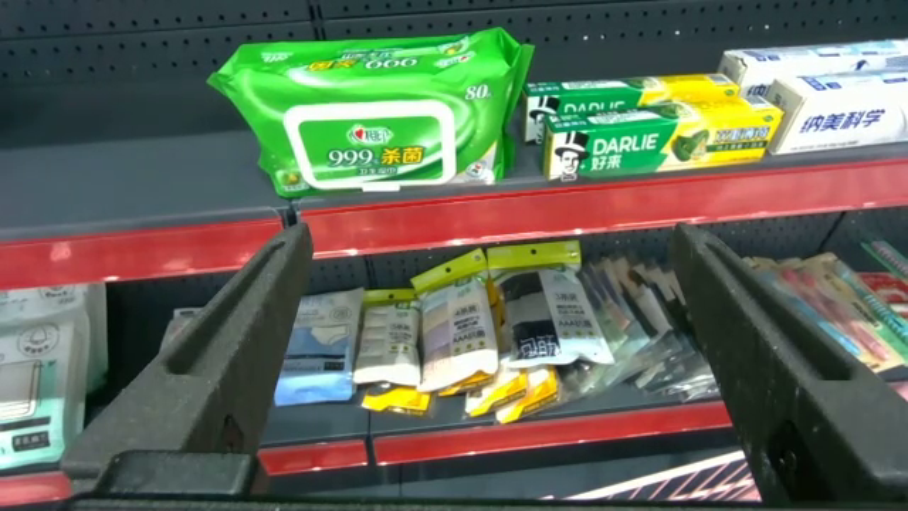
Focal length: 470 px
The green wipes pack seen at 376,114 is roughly 0.11 meters across.
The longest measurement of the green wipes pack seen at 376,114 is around 0.19 meters.
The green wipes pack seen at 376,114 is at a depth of 0.31 meters.
